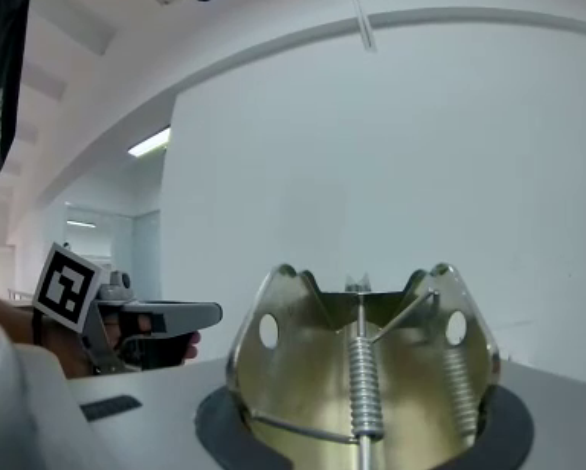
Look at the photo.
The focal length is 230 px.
Prompt: Taking 400 mm as the threshold, is pixel (479, 124) beyond it from the camera? Answer yes or no.
Response: yes

Prompt: What's the straight distance from pixel (228, 150) over to pixel (244, 304)?
Response: 601 mm

Prompt: Tell me how far into the scene pixel (182, 281) sits, measured from the camera.
Response: 973 mm

Prompt: I want to know how far pixel (199, 269) is from the camera.
Response: 937 mm

